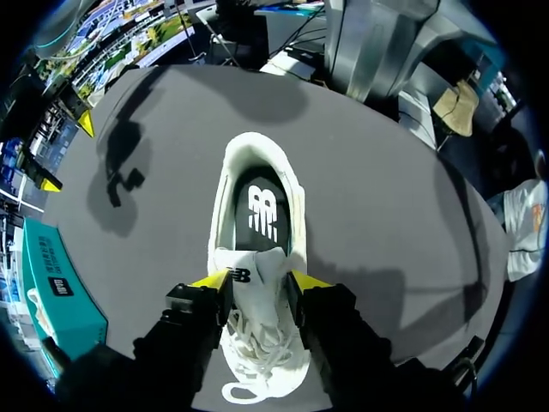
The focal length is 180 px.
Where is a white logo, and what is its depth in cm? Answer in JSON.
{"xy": [262, 202], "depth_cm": 19.6}
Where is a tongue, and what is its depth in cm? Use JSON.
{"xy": [258, 270], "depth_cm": 11.8}
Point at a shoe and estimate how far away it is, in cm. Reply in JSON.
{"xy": [258, 239], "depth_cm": 19.2}
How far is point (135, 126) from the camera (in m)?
0.300
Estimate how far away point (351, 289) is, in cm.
20.1
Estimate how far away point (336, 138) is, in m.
0.258
